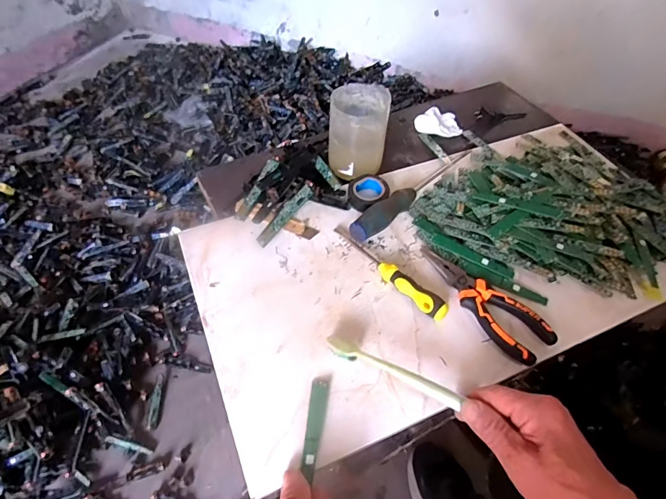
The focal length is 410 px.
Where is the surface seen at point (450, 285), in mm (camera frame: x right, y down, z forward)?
(127, 39, 440)

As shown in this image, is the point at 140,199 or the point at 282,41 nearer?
the point at 140,199

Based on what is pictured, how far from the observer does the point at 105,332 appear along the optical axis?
80.1 cm

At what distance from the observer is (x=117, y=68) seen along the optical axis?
52.89 inches

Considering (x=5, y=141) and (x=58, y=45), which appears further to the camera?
(x=58, y=45)

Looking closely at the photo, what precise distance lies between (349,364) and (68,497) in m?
0.598

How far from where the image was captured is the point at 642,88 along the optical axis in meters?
1.094

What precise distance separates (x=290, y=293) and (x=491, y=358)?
209mm

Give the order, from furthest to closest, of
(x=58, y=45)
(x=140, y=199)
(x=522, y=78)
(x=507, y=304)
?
(x=58, y=45) > (x=522, y=78) > (x=140, y=199) > (x=507, y=304)

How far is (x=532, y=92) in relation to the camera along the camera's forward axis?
1.181m

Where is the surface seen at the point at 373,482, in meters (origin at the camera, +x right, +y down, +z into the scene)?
(0.068, 0.390, 0.688)

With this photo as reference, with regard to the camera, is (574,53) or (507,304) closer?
(507,304)

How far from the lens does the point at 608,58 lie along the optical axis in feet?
3.531

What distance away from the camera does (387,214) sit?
0.471m

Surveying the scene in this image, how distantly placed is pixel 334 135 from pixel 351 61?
3.129 ft

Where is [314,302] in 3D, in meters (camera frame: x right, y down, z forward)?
(-0.019, 0.055, 0.425)

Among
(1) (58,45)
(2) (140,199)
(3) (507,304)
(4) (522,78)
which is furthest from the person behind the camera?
(1) (58,45)

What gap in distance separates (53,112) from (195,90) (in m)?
0.418

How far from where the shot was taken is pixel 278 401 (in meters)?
0.361

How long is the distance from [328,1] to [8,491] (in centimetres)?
137.6

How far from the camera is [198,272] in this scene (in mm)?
439

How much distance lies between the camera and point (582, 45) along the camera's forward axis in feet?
3.464

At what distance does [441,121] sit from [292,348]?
0.425 m
